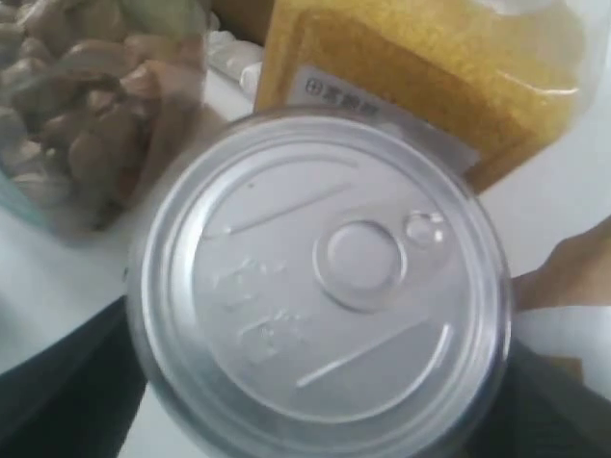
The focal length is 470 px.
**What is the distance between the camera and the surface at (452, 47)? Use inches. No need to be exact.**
about 4 in

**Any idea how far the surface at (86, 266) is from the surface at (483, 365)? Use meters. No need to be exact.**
about 0.17 m

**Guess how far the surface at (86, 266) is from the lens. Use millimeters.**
about 199 mm

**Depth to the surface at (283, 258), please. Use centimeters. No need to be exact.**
about 9 cm

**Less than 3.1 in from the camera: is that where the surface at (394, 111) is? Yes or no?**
no

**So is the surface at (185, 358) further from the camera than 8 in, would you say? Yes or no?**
no

